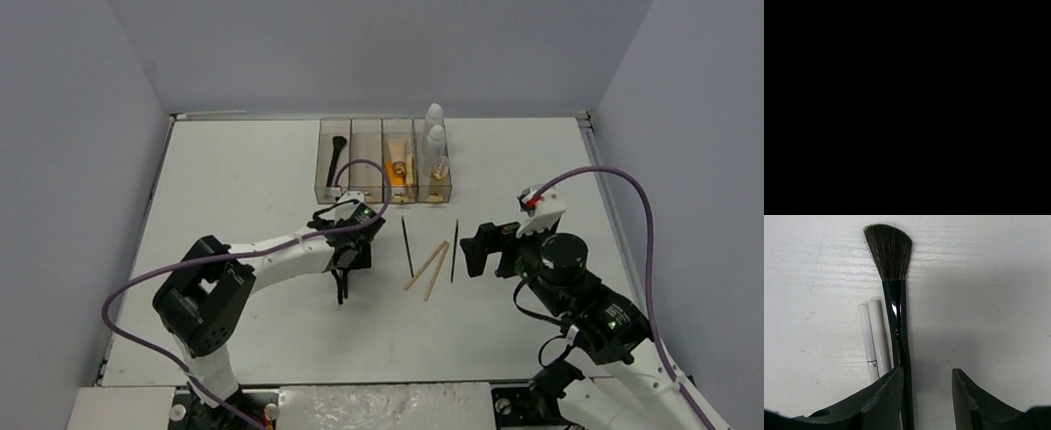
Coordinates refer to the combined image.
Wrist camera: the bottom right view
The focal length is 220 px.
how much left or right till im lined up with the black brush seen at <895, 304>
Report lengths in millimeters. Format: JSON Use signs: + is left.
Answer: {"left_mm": 21}
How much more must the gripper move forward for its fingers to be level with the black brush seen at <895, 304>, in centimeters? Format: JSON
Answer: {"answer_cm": 3.4}
